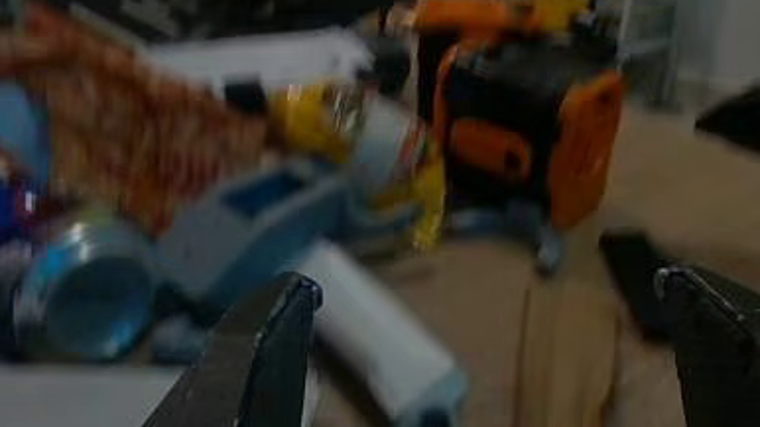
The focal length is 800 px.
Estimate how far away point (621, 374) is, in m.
0.336
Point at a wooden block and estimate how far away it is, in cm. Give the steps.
Position in the image: (564, 404)
Edge pixels: (512, 402), (608, 412)
Span in pixels = √((608 - 512)² + (412 - 402)²) = 97 px
Actual span ≈ 3.7 cm
Distance from the camera = focal length · actual span / span in pixels = 800 · 3.7 / 97 = 30.5 cm
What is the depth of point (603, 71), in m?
0.435
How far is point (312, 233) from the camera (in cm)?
38.5
